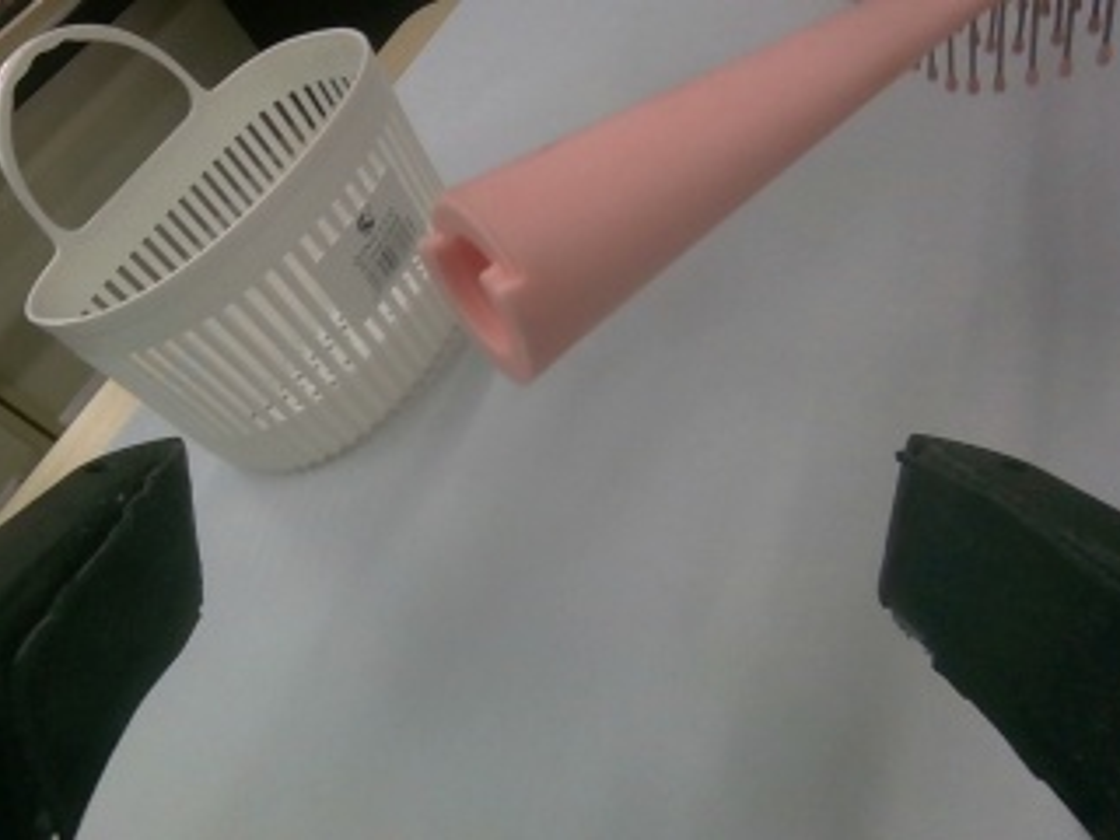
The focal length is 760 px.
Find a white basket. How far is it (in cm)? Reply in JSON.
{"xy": [239, 288], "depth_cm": 23.5}
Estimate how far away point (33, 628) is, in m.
0.062
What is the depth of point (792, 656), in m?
0.178
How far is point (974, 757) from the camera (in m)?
0.151
